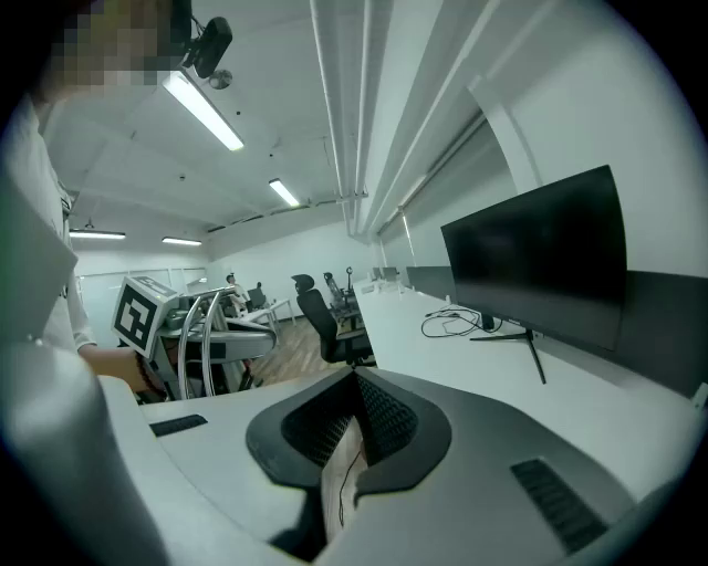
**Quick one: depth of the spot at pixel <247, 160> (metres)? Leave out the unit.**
2.217

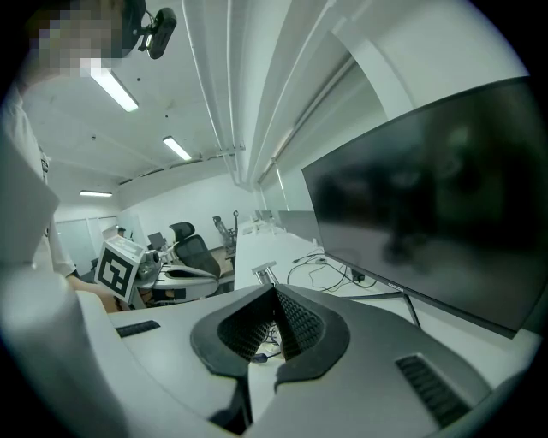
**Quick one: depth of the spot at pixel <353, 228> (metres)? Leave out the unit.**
0.322

